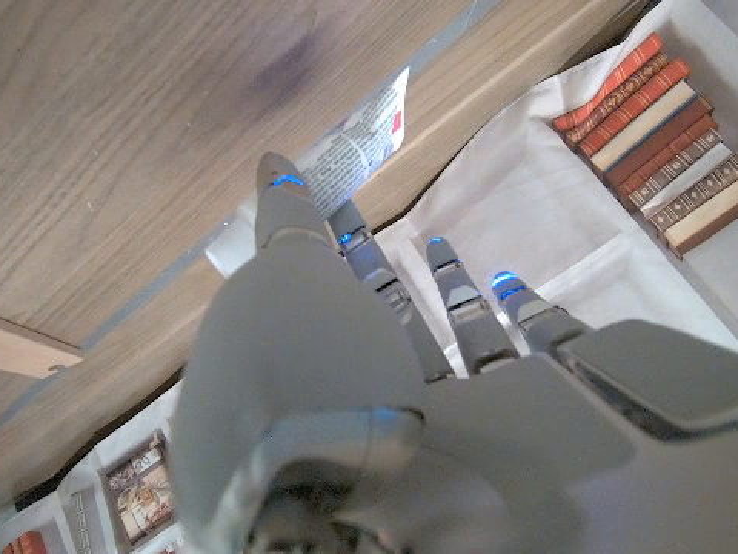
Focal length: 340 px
Is the spot at (76, 305) in front of the spot at (712, 45), as seen from the camera? Yes or no? Answer: Yes
Is the spot at (62, 428) in front of the spot at (2, 86), as seen from the camera? Yes or no? Answer: No
Is the spot at (635, 66) in front of the spot at (82, 219), as seen from the camera? Yes or no? Answer: No
Say whether the spot at (200, 282) is located less than 60 cm from the camera that shot this. Yes or no? Answer: Yes
Please compute the straight-line distance between the spot at (76, 305) and the spot at (2, 86). I need it in cm. Leave out the unit. Answer: 19.3
